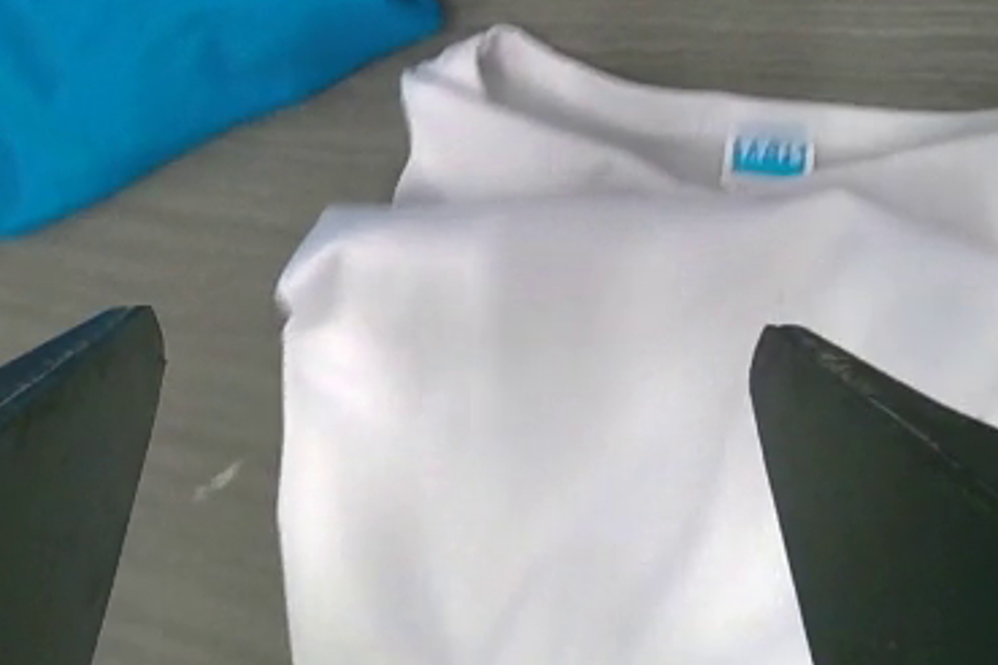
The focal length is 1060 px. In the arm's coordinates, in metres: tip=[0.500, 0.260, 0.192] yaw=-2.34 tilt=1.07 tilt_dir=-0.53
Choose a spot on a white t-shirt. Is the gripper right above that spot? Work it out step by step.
White t-shirt: pixel (682, 463)
Where the gripper would land: (667, 357)
Error right in the picture ≈ 0.002 m
Error up in the picture ≈ -0.027 m
Picture right, in the arm's axes = (cos(yaw), sin(yaw)) = (cos(-2.34), sin(-2.34)) = (-0.696, -0.718)
Picture up, in the arm's axes = (-sin(yaw), cos(yaw)) = (0.718, -0.696)
Move = error right × picture right + error up × picture up = 0.002 × (-0.696, -0.718) + (-0.027) × (0.718, -0.696) = (-0.021, 0.017) m
Goal = tip + move = (0.500, 0.260) + (-0.021, 0.017) = (0.479, 0.277) m
Length of the move = √((-0.021)² + 0.017²) = 0.027 m
Lined up (within 0.02 m)? 0.027 ≥ 0.02, so no
